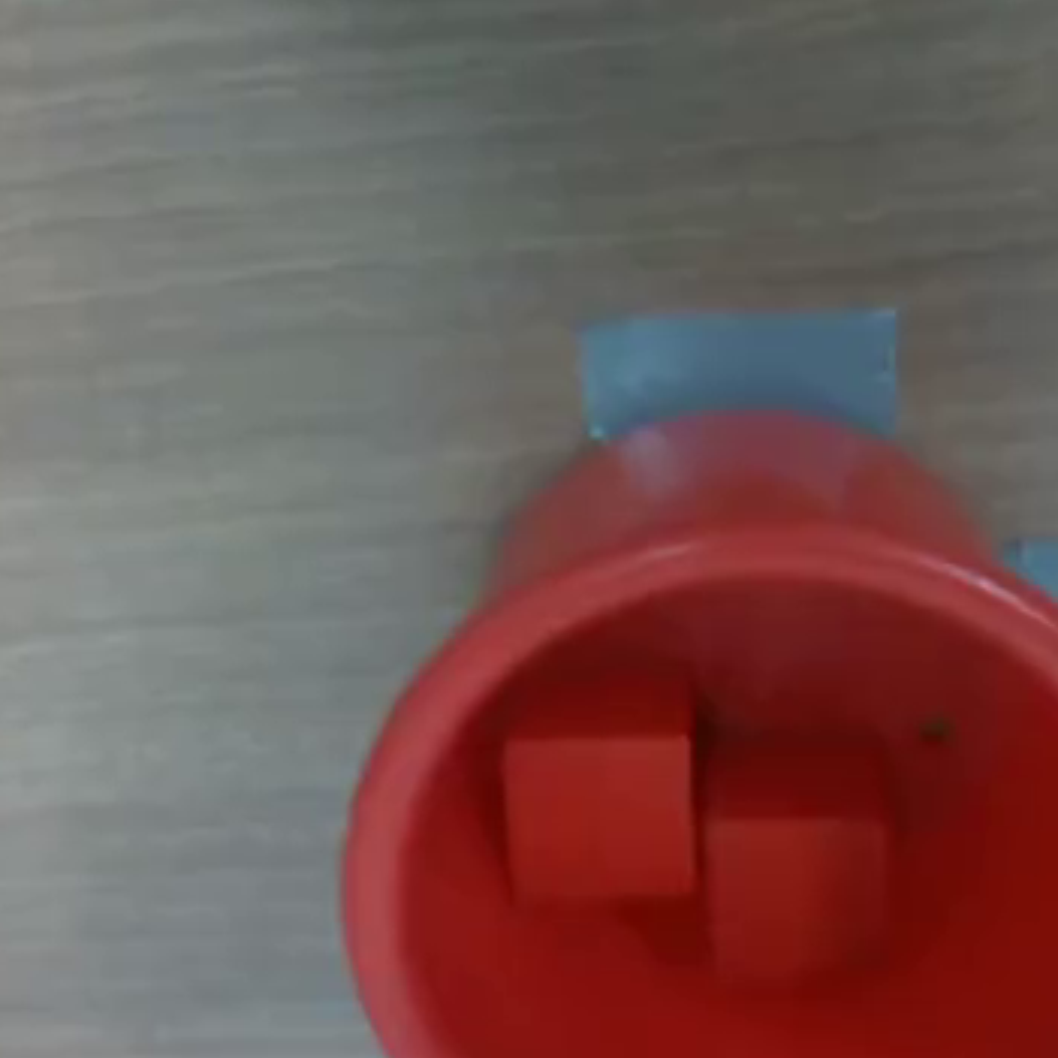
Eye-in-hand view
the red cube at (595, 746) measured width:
0.025 m
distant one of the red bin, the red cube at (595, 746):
The red cube
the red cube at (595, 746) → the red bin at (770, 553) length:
0.059 m
